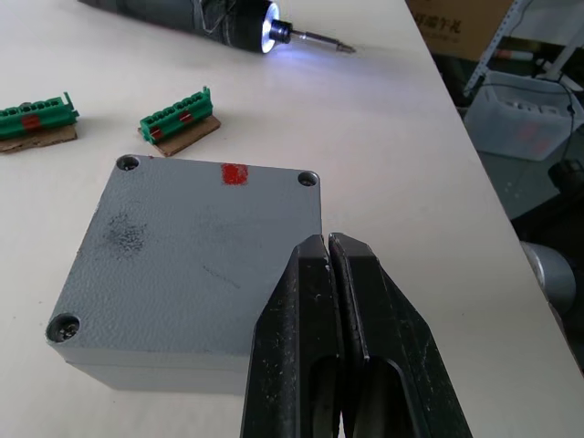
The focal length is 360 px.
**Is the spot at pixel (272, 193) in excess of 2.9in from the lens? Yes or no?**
Yes.

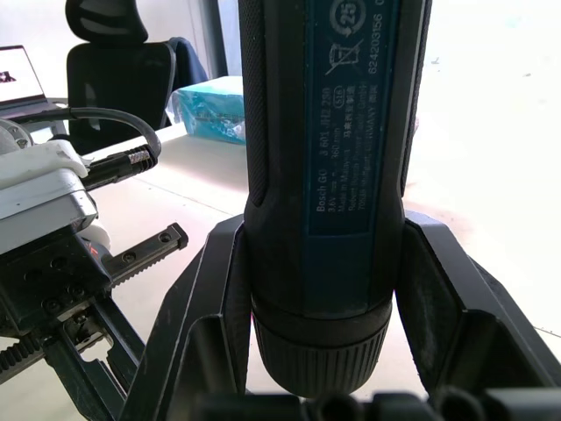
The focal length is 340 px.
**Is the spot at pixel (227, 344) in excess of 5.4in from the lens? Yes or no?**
No.

